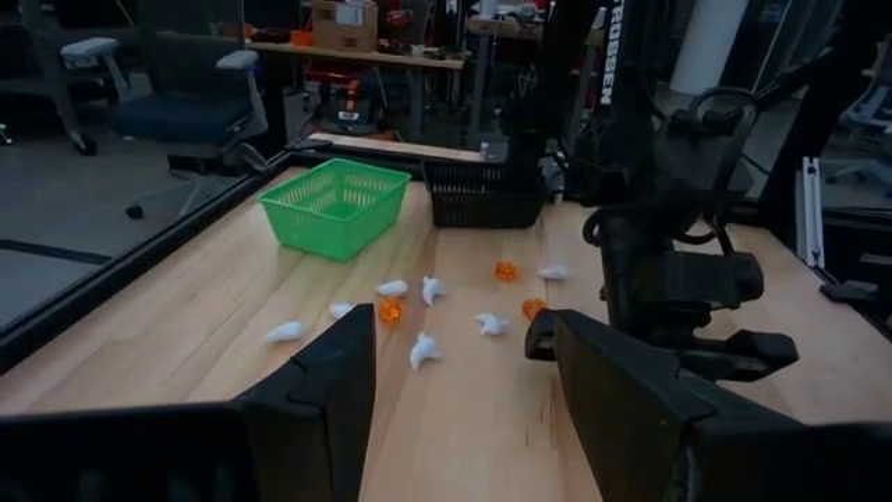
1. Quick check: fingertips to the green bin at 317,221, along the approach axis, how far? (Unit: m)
~0.339 m
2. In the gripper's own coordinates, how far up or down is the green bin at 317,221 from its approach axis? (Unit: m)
down by 0.067 m
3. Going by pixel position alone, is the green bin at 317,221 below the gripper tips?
no
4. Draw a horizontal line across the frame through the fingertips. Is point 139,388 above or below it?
below
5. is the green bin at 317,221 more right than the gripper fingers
no
